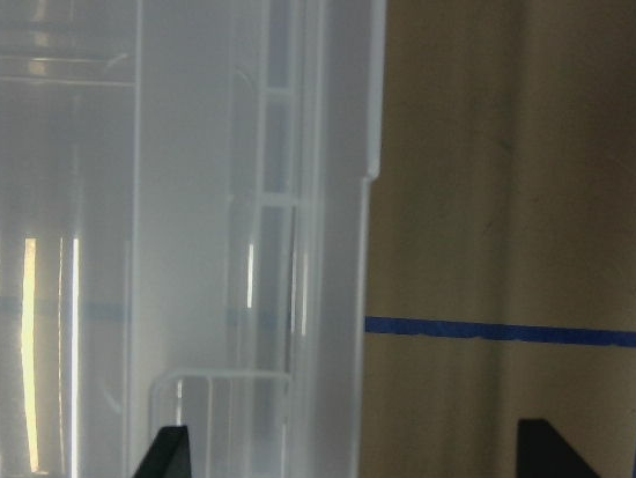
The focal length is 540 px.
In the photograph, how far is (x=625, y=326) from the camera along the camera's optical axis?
13.24 inches

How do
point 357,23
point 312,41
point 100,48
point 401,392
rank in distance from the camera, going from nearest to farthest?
point 357,23 < point 312,41 < point 100,48 < point 401,392

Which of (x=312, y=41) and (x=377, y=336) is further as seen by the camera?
(x=377, y=336)

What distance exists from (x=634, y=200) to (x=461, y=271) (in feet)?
0.37

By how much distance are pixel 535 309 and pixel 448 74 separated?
0.499ft

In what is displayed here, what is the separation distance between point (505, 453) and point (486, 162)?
0.18 meters

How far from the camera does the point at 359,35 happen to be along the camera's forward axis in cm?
13.7

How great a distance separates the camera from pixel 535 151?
0.33 m

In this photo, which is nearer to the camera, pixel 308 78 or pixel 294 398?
pixel 294 398

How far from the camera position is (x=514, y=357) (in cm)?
33.5

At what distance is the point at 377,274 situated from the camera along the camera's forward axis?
1.070ft

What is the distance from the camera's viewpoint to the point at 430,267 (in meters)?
0.33

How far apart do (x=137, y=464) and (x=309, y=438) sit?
0.450 ft

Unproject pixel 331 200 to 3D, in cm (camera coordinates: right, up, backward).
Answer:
(0.3, 1.0, -14.0)

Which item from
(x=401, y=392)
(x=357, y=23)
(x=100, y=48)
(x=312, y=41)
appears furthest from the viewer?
(x=401, y=392)

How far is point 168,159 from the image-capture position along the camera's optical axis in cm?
20.5

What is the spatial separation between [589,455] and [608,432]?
1.9cm

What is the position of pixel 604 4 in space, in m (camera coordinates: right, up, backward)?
(0.169, 0.139, -0.320)

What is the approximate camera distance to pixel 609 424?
34.1 cm

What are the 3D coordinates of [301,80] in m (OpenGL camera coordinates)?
(-0.006, 0.055, -0.188)

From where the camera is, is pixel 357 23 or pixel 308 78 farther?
pixel 308 78

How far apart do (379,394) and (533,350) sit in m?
0.10

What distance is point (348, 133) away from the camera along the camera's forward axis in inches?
5.42
